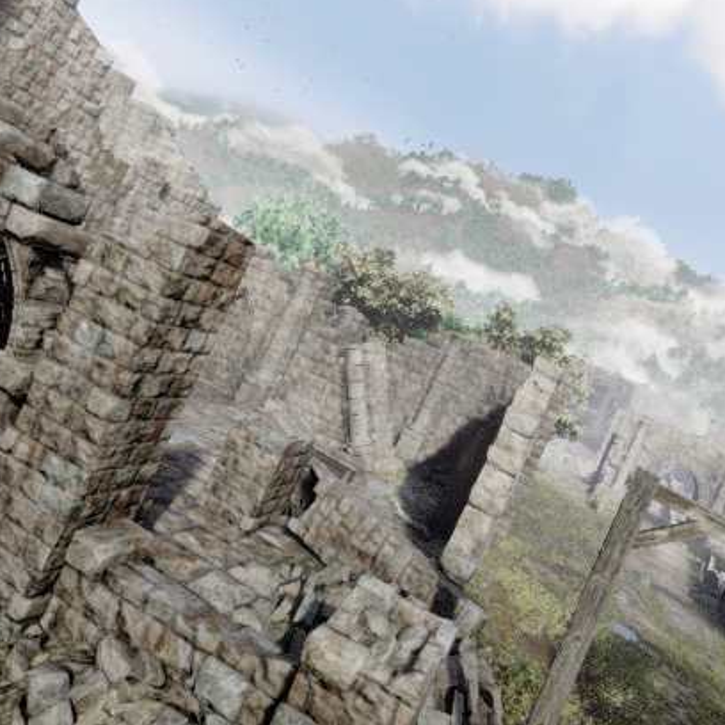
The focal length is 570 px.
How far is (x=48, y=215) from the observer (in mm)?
8751

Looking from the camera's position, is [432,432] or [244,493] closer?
[244,493]

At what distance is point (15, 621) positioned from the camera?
761 centimetres

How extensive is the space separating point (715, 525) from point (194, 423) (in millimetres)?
15115

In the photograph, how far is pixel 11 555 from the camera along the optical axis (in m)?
7.73

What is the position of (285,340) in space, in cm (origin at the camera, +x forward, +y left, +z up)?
(2255, 286, 93)

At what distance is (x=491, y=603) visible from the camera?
13.6 m

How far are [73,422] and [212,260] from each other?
2618 mm

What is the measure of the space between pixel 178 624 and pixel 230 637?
2.03 ft

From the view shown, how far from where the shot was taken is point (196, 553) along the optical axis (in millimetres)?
10837

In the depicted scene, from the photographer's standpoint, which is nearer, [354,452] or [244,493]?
[244,493]

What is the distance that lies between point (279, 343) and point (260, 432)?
10225 millimetres

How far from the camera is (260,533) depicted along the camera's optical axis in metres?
12.6

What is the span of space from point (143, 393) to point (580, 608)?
6.01 m

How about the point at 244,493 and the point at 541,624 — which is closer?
the point at 244,493

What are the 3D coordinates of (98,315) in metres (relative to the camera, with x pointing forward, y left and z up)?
(7.58, 3.27, 0.62)

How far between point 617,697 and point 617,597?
6421mm

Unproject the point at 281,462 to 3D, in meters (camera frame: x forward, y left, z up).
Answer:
(12.26, 1.60, -2.05)

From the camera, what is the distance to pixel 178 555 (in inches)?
416

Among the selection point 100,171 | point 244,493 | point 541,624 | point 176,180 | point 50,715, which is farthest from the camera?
point 176,180

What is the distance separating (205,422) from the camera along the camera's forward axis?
18893 mm

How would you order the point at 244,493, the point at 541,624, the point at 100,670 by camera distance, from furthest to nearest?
the point at 541,624 > the point at 244,493 > the point at 100,670

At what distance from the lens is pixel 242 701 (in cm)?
683
